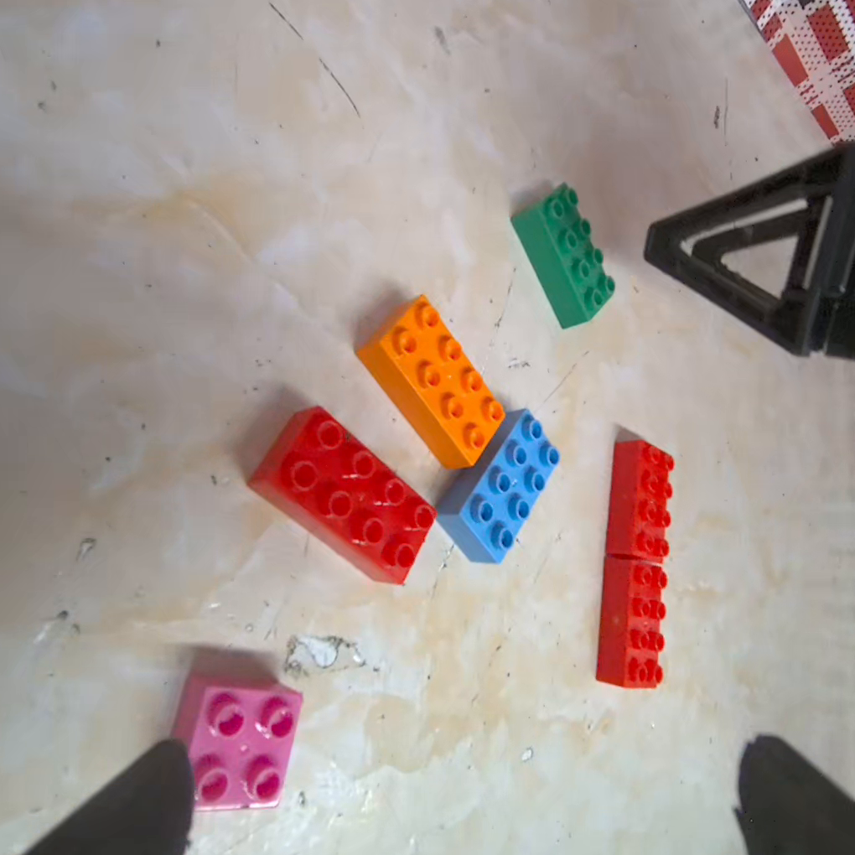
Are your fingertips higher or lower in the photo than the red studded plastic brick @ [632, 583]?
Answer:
Lower
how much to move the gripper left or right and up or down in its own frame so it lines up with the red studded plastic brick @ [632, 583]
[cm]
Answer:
Right by 9.3 cm / down by 11.2 cm
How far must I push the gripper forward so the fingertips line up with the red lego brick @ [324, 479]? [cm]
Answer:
10.7 cm
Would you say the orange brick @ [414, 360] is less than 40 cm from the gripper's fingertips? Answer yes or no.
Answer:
Yes
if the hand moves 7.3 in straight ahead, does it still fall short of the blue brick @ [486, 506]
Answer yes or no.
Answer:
No
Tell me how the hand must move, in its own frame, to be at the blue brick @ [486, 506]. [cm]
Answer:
Right by 1.1 cm / down by 4.0 cm / forward by 14.2 cm
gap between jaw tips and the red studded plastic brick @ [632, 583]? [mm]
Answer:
233 mm
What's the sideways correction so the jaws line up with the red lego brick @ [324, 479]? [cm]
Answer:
Left by 4.7 cm
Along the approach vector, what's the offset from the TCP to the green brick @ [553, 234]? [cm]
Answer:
24.7 cm
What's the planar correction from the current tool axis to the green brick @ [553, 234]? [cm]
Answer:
Right by 4.8 cm / up by 4.9 cm
